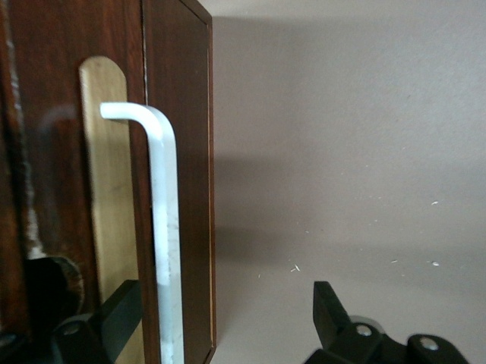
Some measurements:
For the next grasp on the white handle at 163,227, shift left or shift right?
Left for the white handle at 163,227.
